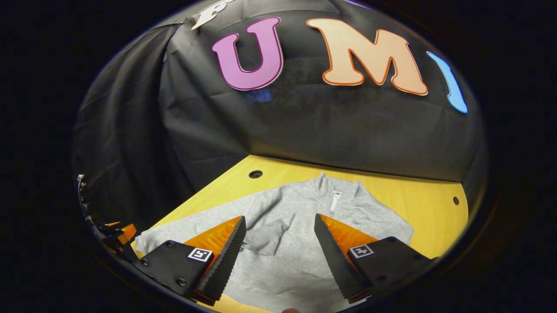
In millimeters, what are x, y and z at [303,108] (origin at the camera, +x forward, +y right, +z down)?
(424, 78, -193)

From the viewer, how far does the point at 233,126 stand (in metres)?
0.543

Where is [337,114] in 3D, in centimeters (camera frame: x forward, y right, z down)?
(39.2, 18.4, -16.4)

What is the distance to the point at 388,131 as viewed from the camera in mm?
344

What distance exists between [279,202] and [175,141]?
0.628 meters

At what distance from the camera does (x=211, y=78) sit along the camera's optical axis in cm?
40.9

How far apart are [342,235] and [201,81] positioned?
64.6cm

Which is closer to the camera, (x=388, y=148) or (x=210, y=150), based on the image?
(x=388, y=148)

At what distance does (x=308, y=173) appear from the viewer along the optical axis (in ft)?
1.718

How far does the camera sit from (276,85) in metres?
0.402

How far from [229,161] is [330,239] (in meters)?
0.640

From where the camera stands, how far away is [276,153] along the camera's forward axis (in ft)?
1.979

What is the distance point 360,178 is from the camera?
45.1cm

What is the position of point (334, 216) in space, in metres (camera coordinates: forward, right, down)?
(0.313, 0.141, 0.165)

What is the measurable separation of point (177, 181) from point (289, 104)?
0.817 m

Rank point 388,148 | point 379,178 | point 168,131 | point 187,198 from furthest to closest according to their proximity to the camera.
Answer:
1. point 187,198
2. point 168,131
3. point 379,178
4. point 388,148

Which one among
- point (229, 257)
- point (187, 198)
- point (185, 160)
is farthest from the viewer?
point (187, 198)

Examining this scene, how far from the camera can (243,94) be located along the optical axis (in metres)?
0.451

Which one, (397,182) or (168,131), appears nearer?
(397,182)

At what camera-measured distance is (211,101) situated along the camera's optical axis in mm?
471

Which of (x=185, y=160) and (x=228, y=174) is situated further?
(x=185, y=160)

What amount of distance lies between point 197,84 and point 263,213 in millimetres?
592

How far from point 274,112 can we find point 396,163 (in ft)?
1.635
